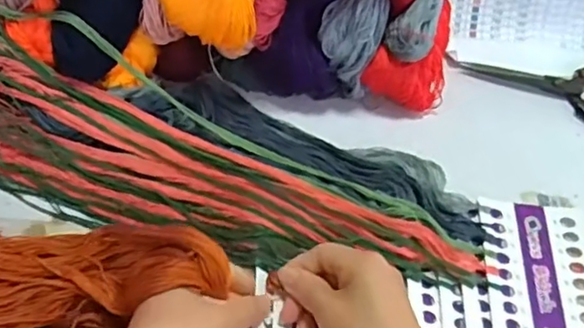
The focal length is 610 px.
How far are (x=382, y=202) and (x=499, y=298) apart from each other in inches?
4.29

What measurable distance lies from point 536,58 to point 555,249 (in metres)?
0.241

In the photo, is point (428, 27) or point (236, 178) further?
point (428, 27)

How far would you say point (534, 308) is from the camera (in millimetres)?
474

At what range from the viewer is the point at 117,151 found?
496 mm

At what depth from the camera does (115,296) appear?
39.0 centimetres

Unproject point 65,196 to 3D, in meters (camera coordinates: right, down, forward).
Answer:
(-0.184, 0.026, 0.485)

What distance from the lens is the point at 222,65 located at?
22.47 inches

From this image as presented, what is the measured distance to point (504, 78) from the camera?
2.022 feet

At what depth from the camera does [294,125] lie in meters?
0.556

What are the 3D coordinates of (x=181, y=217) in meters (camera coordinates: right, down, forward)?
(-0.086, 0.042, 0.471)

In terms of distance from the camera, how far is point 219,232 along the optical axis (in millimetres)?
460

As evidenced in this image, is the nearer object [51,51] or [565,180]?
[51,51]

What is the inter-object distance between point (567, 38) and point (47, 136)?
0.525 metres

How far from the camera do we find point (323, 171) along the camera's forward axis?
0.509 metres

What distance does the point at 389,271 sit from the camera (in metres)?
0.397

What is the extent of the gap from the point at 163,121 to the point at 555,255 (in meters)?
0.334

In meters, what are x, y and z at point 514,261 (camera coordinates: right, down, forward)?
(0.172, 0.075, 0.492)

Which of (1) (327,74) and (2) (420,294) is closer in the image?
(2) (420,294)

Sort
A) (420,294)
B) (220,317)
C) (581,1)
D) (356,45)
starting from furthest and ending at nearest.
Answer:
1. (581,1)
2. (356,45)
3. (420,294)
4. (220,317)

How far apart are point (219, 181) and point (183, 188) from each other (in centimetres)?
3.0

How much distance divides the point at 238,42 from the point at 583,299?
1.081ft

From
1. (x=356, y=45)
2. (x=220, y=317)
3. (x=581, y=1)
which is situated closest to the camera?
(x=220, y=317)
